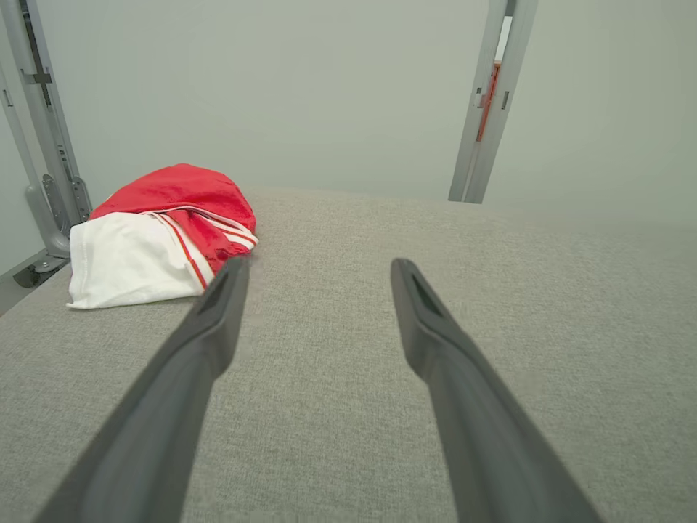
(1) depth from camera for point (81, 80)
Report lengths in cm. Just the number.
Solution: 75.5
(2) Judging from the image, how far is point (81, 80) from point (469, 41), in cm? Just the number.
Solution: 87.3
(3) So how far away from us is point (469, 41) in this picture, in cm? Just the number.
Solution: 70.0
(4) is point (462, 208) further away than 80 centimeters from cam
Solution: No.
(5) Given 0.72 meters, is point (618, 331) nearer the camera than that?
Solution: Yes.
